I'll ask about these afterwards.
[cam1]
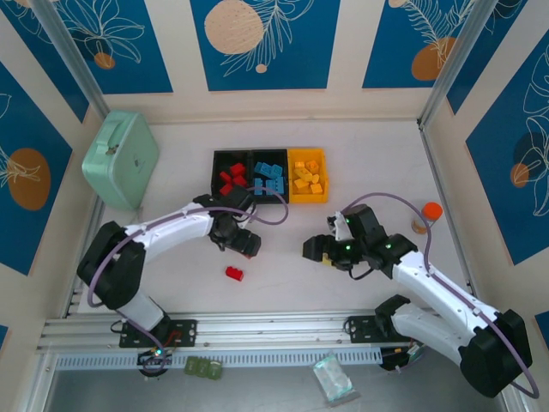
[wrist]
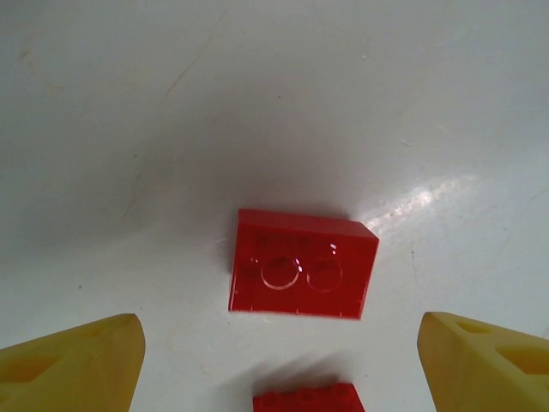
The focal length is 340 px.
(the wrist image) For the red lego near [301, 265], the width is 48 millimeters.
